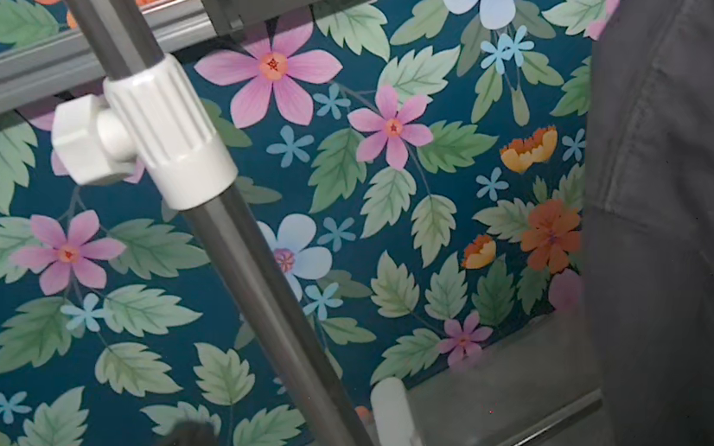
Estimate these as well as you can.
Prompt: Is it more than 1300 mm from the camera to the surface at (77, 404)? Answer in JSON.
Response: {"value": false}

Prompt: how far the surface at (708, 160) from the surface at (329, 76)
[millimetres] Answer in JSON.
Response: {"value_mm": 377}

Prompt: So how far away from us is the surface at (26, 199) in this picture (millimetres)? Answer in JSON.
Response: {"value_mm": 502}

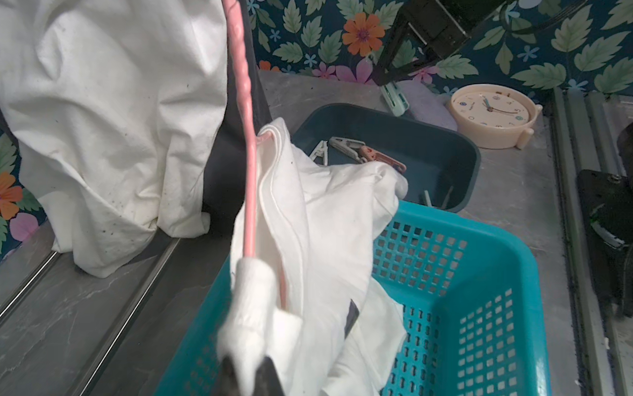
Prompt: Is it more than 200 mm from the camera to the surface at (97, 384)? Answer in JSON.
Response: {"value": true}

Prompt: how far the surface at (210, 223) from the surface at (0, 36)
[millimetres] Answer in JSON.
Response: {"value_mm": 295}

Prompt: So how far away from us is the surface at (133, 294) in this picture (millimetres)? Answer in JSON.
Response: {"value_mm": 401}

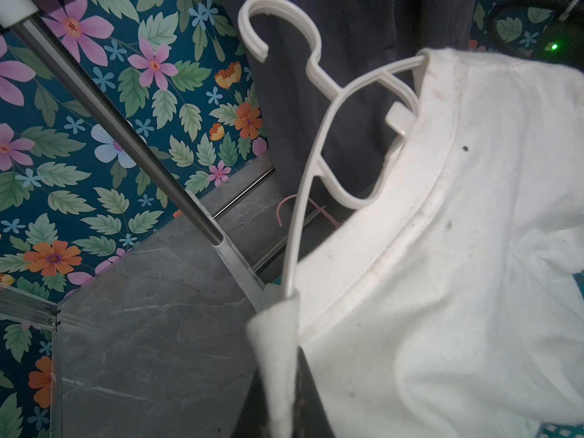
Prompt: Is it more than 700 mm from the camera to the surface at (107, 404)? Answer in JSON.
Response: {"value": false}

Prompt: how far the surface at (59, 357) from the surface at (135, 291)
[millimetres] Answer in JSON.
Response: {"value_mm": 160}

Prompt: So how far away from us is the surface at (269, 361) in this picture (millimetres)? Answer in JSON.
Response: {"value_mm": 73}

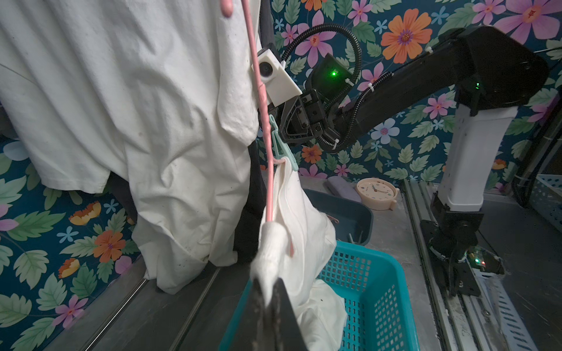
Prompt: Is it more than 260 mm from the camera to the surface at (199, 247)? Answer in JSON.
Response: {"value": true}

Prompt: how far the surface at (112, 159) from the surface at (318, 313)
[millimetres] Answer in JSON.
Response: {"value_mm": 460}

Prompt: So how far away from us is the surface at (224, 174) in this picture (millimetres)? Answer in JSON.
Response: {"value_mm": 352}

